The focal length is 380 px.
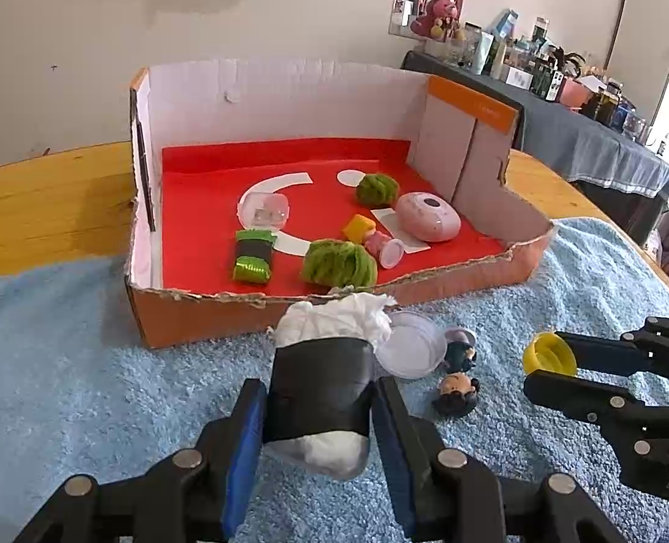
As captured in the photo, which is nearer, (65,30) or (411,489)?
(411,489)

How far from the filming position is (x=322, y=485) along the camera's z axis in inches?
5.82

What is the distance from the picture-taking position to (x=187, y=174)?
1.089 feet

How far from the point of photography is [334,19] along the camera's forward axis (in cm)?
114.7

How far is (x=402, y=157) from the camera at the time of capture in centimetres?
41.1

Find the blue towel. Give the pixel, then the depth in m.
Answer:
[73, 358], 0.171 m

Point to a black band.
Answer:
(321, 389)

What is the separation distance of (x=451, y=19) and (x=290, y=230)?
4.489ft

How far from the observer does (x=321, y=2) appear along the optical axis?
109.2 centimetres

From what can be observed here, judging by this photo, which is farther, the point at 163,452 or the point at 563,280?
the point at 563,280

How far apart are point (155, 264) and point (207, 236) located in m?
0.045

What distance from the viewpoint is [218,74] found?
0.292m

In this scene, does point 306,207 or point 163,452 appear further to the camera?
point 306,207

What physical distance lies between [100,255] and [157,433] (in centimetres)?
16.0

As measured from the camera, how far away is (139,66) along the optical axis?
105.0cm

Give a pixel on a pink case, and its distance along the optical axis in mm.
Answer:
(427, 217), 282 mm

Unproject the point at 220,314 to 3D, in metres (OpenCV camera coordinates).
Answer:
(-0.055, 0.020, 0.174)

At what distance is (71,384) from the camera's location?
160 mm

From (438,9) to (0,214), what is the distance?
152.4 centimetres

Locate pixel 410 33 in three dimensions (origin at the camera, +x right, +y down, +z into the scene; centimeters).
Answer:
(30.7, -94.6, 125.8)
